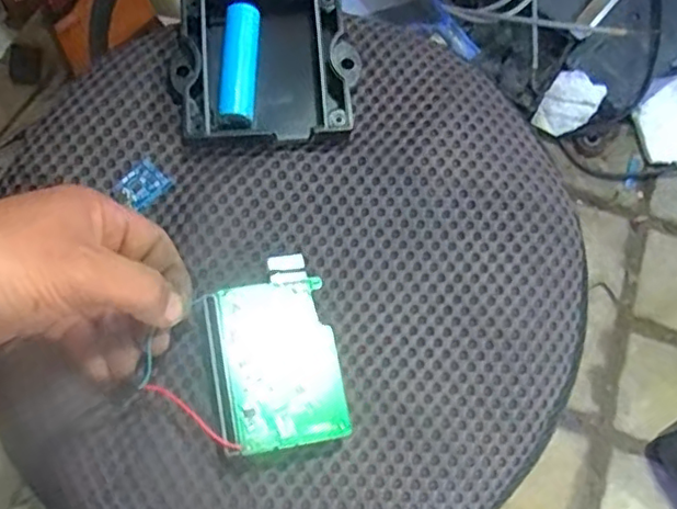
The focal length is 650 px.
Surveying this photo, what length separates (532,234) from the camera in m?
0.344

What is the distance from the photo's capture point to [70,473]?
30.3cm

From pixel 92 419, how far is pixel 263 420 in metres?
0.084

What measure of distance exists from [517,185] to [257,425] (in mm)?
183

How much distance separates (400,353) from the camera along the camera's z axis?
330mm

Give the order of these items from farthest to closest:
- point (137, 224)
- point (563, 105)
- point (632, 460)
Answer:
point (563, 105)
point (632, 460)
point (137, 224)

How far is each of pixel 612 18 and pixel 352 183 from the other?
0.373m

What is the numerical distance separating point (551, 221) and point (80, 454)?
0.263 m

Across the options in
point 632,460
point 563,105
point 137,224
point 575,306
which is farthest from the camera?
point 563,105

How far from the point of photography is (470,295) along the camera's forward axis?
1.109 feet

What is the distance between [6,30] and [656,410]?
2.177 feet

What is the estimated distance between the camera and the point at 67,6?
0.558 meters

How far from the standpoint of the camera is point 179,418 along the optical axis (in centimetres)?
31.0

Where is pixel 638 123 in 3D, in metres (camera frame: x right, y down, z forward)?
(0.287, -0.125, 0.625)

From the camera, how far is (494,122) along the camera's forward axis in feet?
1.190

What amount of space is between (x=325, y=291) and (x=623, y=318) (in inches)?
13.71

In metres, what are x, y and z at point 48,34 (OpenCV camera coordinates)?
(-0.256, -0.194, 0.575)

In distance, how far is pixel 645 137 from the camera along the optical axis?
621 mm

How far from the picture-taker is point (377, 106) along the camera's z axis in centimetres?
36.7

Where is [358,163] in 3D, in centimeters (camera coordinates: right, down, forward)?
(1.1, -4.9, 35.6)

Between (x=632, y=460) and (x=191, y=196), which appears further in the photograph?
(x=632, y=460)

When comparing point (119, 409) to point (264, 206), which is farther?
point (264, 206)
